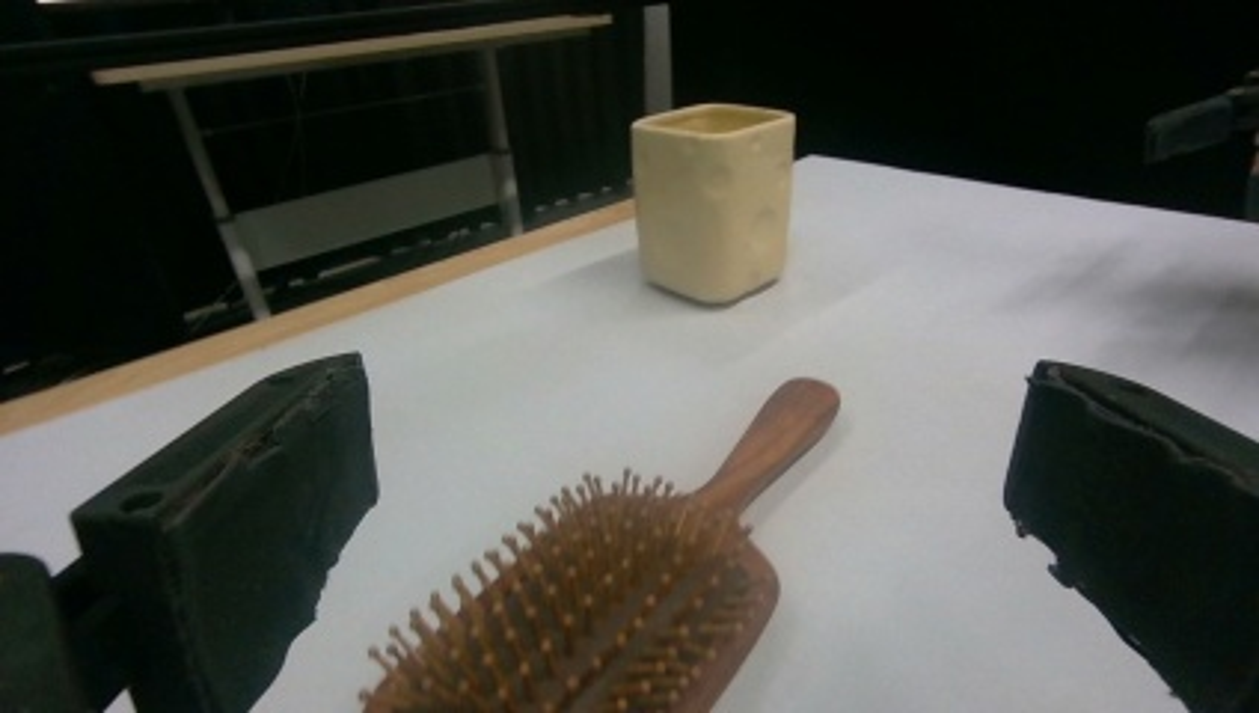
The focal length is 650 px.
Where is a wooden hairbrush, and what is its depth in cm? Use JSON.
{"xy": [613, 619], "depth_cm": 18.5}
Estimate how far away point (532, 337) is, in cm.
40.5
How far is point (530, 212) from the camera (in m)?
2.526
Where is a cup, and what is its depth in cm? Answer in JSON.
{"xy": [714, 150], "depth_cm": 36.5}
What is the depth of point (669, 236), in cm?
41.3
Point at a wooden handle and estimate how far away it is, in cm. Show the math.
Location: (794, 420)
Opposite edges: (746, 428), (791, 462)
Apparent size = sqrt((791 - 746)^2 + (462 - 428)^2) = 56 px
Real size: about 2.4 cm
Distance = focal length * real size / apparent size = 650 * 2.4 / 56 = 27.9 cm
